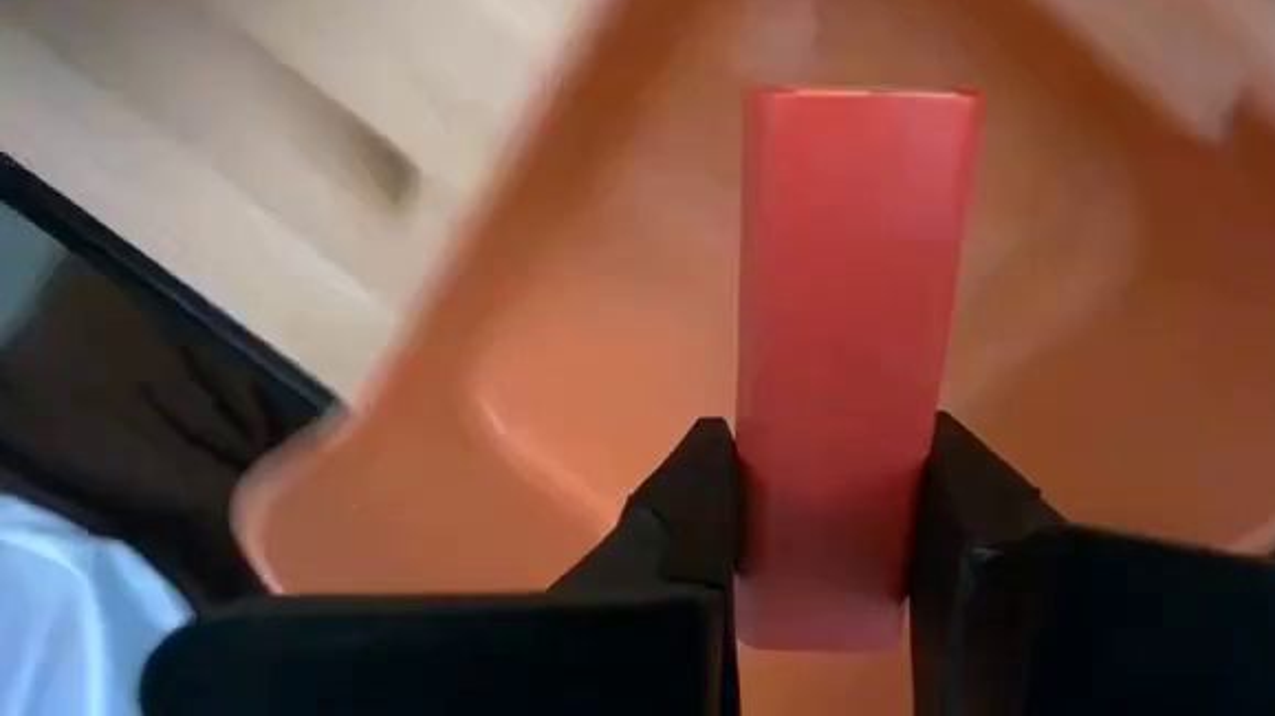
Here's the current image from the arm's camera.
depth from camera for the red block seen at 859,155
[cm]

7.3 cm

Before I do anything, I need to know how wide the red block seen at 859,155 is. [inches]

0.9 in

